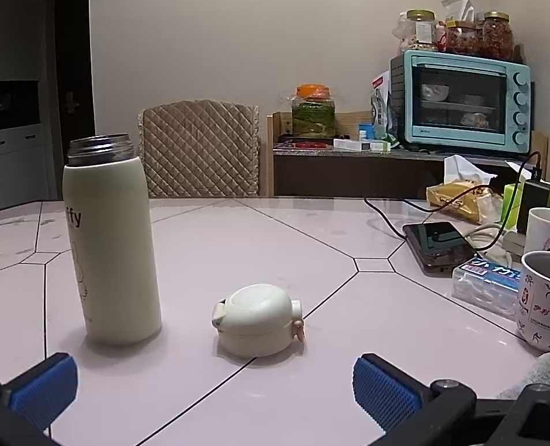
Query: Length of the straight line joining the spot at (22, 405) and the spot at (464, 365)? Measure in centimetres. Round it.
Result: 30 cm.
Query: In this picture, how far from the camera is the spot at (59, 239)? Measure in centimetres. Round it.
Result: 59 cm.
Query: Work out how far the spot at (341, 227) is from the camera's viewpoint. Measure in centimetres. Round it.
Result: 65 cm.
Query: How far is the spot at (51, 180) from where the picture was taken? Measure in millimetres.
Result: 3079 mm.
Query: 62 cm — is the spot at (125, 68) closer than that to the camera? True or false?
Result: False.
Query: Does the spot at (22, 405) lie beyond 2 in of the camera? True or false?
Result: True.
